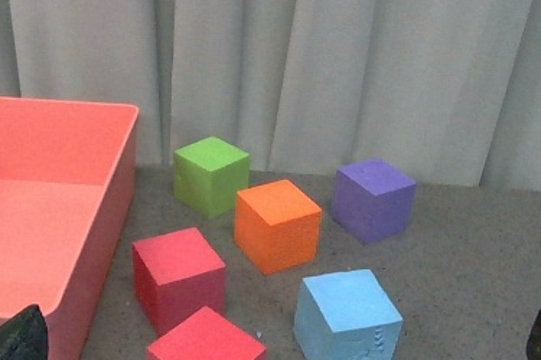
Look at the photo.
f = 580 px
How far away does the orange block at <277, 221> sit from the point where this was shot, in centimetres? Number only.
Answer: 52.6
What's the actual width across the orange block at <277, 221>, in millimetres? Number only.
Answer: 89
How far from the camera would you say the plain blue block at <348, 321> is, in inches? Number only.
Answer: 16.6
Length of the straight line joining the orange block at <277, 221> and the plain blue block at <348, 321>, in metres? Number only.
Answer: 0.136
